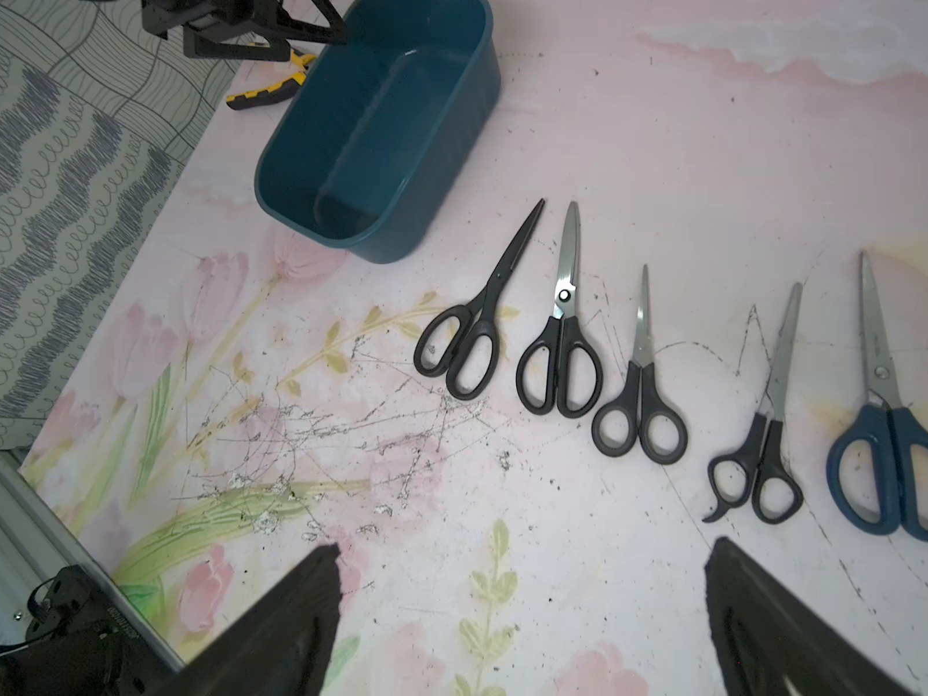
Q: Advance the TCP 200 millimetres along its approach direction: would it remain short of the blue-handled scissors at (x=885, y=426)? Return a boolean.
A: false
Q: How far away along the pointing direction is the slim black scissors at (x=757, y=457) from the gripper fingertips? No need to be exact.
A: 134 millimetres
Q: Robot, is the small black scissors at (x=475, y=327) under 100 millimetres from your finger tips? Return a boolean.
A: false
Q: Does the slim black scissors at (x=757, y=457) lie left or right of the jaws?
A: right
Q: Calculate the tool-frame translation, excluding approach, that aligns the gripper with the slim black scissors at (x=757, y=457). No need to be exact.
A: right 154 millimetres / down 87 millimetres
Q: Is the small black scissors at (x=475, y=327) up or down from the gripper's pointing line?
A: down
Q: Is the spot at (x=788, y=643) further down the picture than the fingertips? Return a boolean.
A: true
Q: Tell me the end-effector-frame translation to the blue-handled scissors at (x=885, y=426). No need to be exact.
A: right 220 millimetres / down 60 millimetres / forward 129 millimetres
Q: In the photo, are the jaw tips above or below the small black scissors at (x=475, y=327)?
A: below
